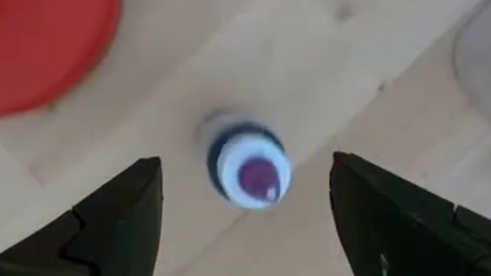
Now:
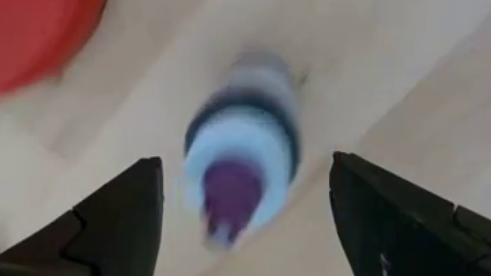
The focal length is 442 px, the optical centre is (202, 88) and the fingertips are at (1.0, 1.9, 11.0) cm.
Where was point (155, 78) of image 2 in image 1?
[138, 119]
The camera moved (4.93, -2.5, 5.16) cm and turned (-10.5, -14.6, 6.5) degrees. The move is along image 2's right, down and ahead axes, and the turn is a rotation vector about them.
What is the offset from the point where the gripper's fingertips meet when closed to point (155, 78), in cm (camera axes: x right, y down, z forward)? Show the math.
Same point in image 1: (138, 119)
Lens distortion: small
With the camera's turn undone = (138, 119) rotated by (10.5, 14.6, -6.5) degrees = (251, 38)
Disparity in x = 251 − 155 = 96 px
Pixels from centre = 251 − 202 = 49 px
Depth = (focal length × move right − pixels from centre × move ahead) ÷ disparity = (442 × 4.93 − 49 × 5.16) ÷ 96 = (2179.06 − 252.84) ÷ 96 = 1926.22 ÷ 96 = 20.1 cm
Right of the camera = (x − centre x) × depth ÷ focal length = (155 − 202) × 20.1 ÷ 442 = -2.1 cm
Down from the camera = (y − centre y) × depth ÷ focal length = (78 − 88) × 20.1 ÷ 442 = -0.5 cm
Offset = (right, down, depth) − fingertips = (-2.1, -0.5, 20.1) − (1.0, 1.9, 11.0) = (-3.1, -2.4, 9.1) cm
Between the fingers? no
